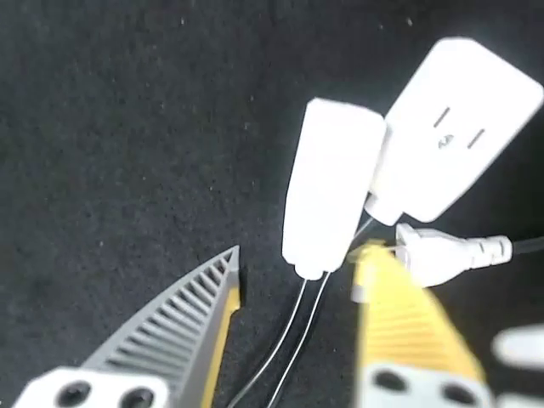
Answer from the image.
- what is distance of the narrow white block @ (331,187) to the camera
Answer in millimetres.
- 110 millimetres
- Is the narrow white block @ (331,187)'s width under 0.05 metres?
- yes
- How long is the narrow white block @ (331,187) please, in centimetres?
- 5.7 centimetres
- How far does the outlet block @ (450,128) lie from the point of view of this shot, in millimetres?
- 111 millimetres
